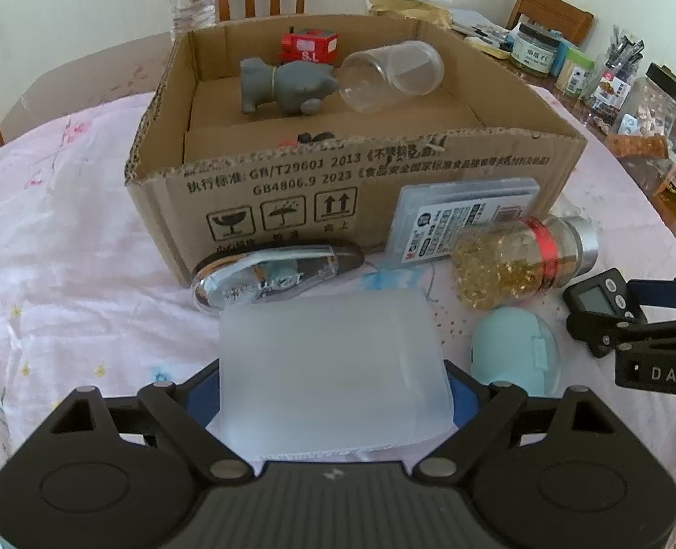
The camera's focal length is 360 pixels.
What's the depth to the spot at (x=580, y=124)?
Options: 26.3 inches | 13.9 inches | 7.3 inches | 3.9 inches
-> 13.9 inches
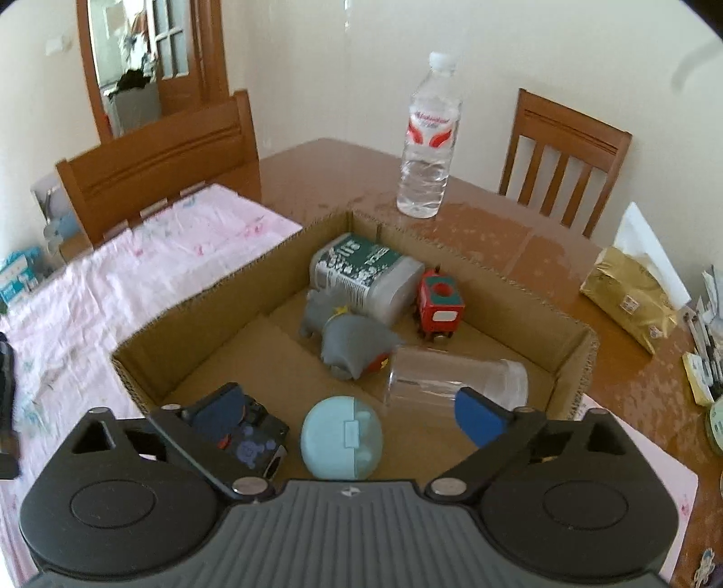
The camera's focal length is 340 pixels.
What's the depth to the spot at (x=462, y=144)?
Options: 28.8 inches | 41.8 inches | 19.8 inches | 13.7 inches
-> 41.8 inches
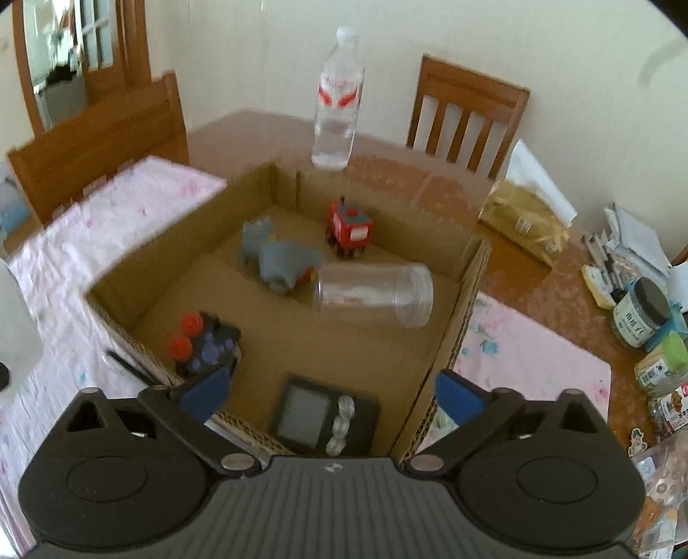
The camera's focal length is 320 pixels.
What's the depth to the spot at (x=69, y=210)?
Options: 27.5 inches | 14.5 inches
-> 14.5 inches
